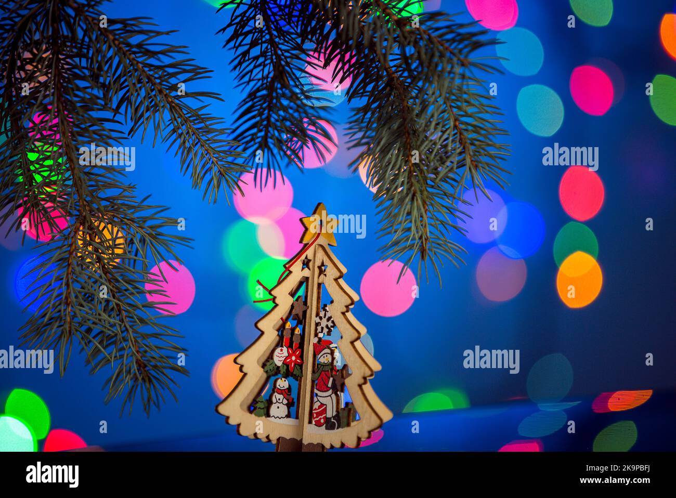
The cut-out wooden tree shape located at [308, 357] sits 13 in from the camera.
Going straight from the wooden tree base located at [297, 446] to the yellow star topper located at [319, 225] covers 4 in.
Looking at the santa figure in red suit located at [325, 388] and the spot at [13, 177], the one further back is the santa figure in red suit located at [325, 388].
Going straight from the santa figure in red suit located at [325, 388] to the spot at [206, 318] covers 4 in.
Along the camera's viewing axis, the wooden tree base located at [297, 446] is 13 in out.
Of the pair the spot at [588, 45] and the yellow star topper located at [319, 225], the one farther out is the spot at [588, 45].
